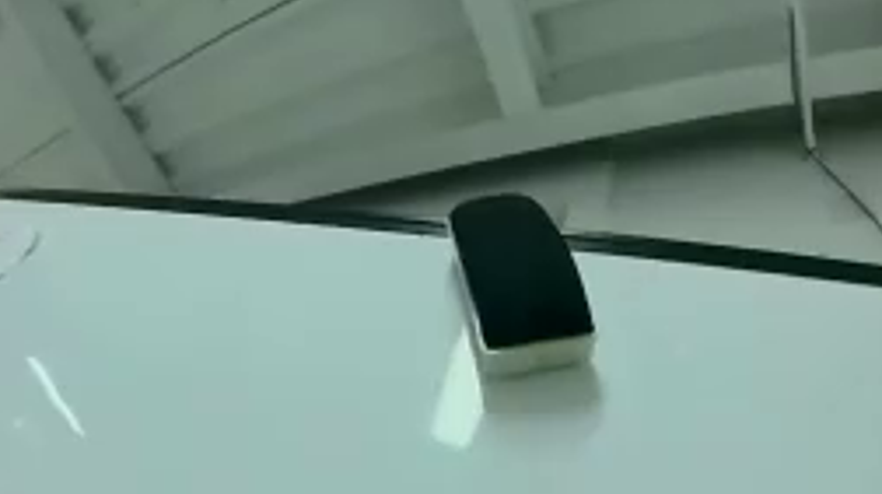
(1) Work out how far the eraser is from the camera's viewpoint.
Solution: ~24.1 cm
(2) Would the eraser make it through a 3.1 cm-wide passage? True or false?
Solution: False
